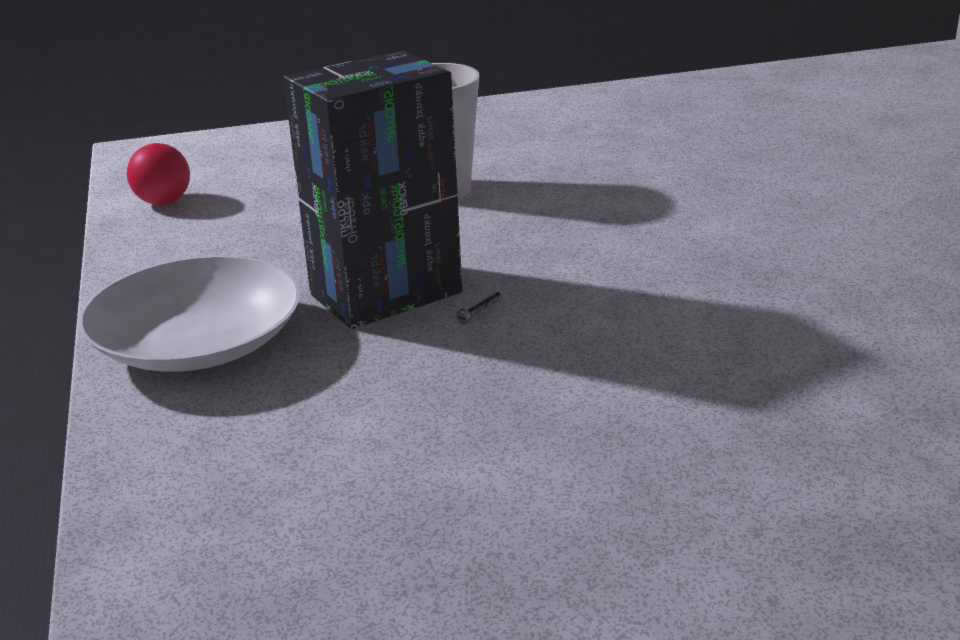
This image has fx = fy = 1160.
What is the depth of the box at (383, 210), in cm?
85.0
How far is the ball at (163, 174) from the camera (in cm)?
101.0
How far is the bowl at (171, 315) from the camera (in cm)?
80.5
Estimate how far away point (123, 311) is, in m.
0.869
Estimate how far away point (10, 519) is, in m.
1.833
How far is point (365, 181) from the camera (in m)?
0.817
